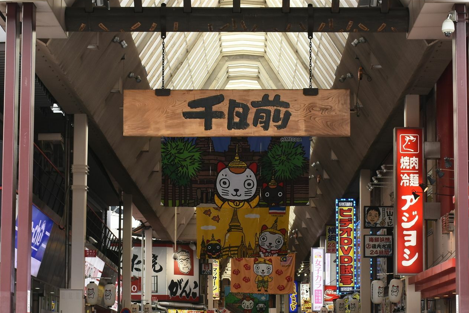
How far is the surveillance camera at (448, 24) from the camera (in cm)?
1336.7
